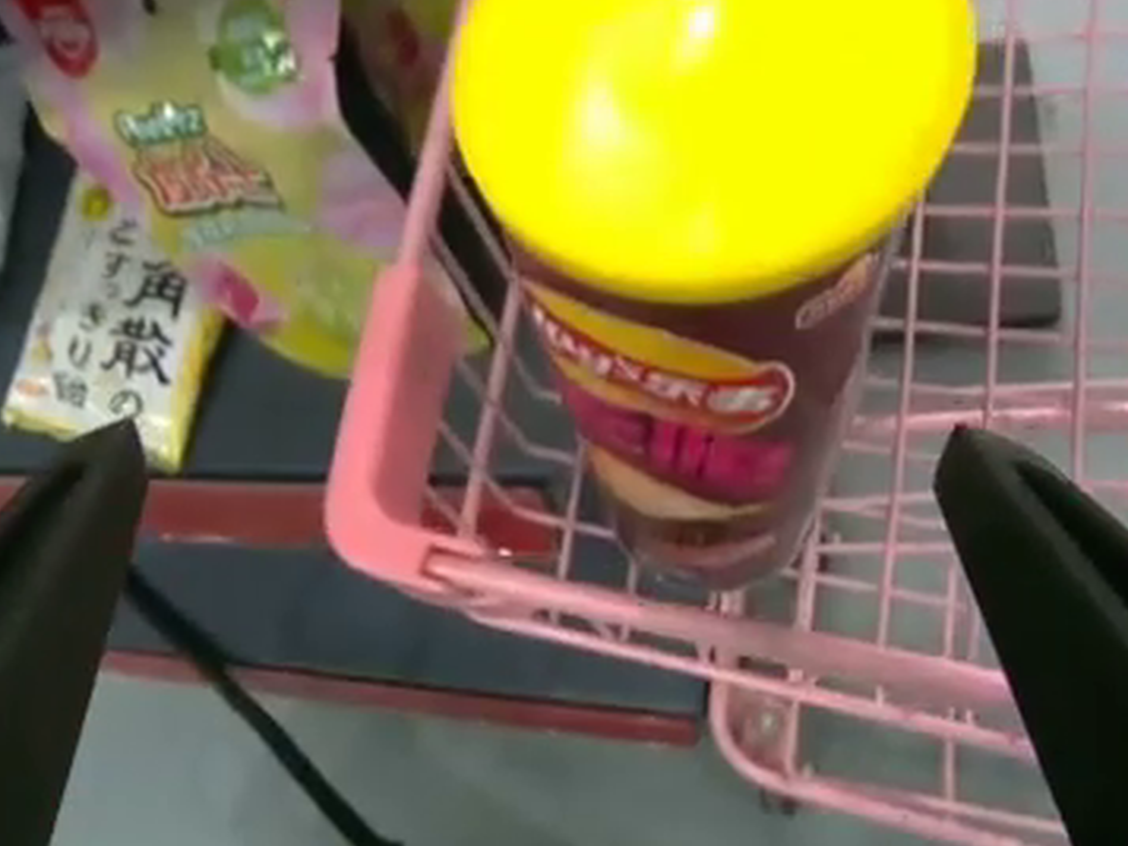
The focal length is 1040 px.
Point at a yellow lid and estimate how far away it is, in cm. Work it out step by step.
Pixel: (718, 67)
Endpoints: (456, 113), (962, 113)
Size in the image = 962 - 456 = 506 px
Real size ≈ 6.5 cm
Distance from the camera = focal length * real size / size in the image = 1040 * 6.5 / 506 = 13.4 cm
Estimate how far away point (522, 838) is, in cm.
91.8
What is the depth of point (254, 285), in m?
0.467
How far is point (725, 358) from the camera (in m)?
0.155
